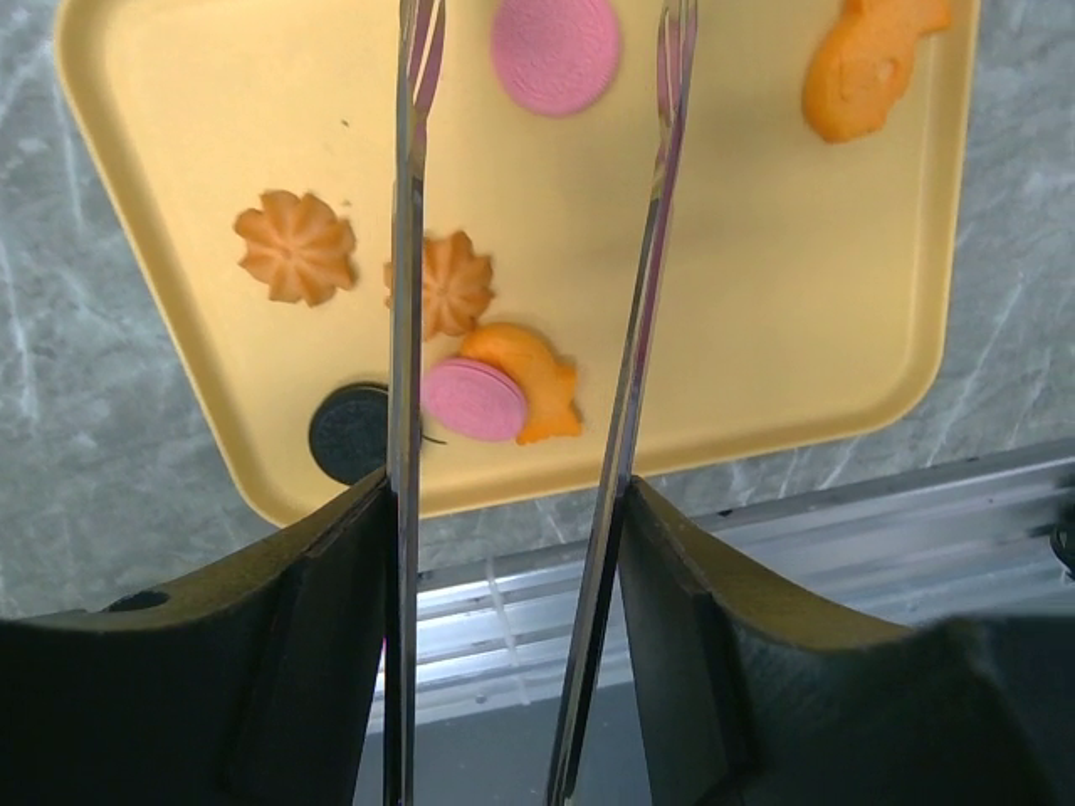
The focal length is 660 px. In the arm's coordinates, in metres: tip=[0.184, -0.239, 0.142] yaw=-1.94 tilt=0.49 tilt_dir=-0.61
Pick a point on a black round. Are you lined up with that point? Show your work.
Black round: pixel (345, 432)
Going straight down, the gripper lands at: (484, 332)
Error right in the image ≈ -0.059 m
Error up in the image ≈ -0.042 m
Image right, in the arm's axes = (cos(yaw), sin(yaw)) = (cos(-1.94), sin(-1.94)) = (-0.361, -0.933)
Image up, in the arm's axes = (-sin(yaw), cos(yaw)) = (0.933, -0.361)
Move = error right · image right + error up · image up = -0.059 · (-0.361, -0.933) + (-0.042) · (0.933, -0.361) = (-0.018, 0.070) m
New position = tip + move = (0.184, -0.239) + (-0.018, 0.070) = (0.166, -0.169) m
Length of the move = √((-0.018)² + 0.070²) = 0.072 m
Lined up (within 0.02 m)? 0.072 ≥ 0.02, so no
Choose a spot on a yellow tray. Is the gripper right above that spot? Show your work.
Yellow tray: pixel (755, 303)
Going straight down, the gripper lands at: (484, 332)
Error right in the image ≈ 0.113 m
Error up in the image ≈ 0.008 m
Image right, in the arm's axes = (cos(yaw), sin(yaw)) = (cos(-1.94), sin(-1.94)) = (-0.361, -0.933)
Image up, in the arm's axes = (-sin(yaw), cos(yaw)) = (0.933, -0.361)
Move = error right · image right + error up · image up = 0.113 · (-0.361, -0.933) + 0.008 · (0.933, -0.361) = (-0.033, -0.108) m
New position = tip + move = (0.184, -0.239) + (-0.033, -0.108) = (0.151, -0.347) m
Length of the move = √((-0.033)² + (-0.108)²) = 0.113 m
Lined up (within 0.02 m)? 0.113 ≥ 0.02, so no
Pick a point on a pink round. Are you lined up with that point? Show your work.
Pink round: pixel (474, 400)
Going straight down, the gripper lands at: (484, 332)
Error right in the image ≈ -0.005 m
Error up in the image ≈ -0.026 m
Image right, in the arm's axes = (cos(yaw), sin(yaw)) = (cos(-1.94), sin(-1.94)) = (-0.361, -0.933)
Image up, in the arm's axes = (-sin(yaw), cos(yaw)) = (0.933, -0.361)
Move = error right · image right + error up · image up = -0.005 · (-0.361, -0.933) + (-0.026) · (0.933, -0.361) = (-0.022, 0.014) m
New position = tip + move = (0.184, -0.239) + (-0.022, 0.014) = (0.162, -0.225) m
Length of the move = √((-0.022)² + 0.014²) = 0.026 m
Lined up (within 0.02 m)? 0.026 ≥ 0.02, so no
